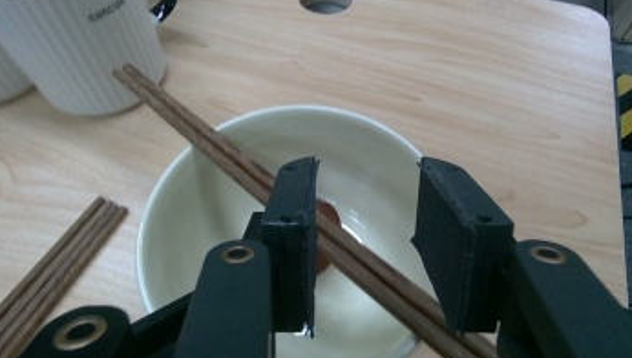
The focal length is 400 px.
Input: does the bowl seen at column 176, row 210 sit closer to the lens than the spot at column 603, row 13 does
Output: Yes
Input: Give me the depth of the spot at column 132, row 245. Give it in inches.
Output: ~8.8 inches
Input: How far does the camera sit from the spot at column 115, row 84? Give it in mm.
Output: ~261 millimeters
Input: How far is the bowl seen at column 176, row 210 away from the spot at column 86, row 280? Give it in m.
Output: ~0.086 meters
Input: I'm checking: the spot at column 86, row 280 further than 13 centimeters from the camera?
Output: Yes
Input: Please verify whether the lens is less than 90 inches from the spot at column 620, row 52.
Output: Yes
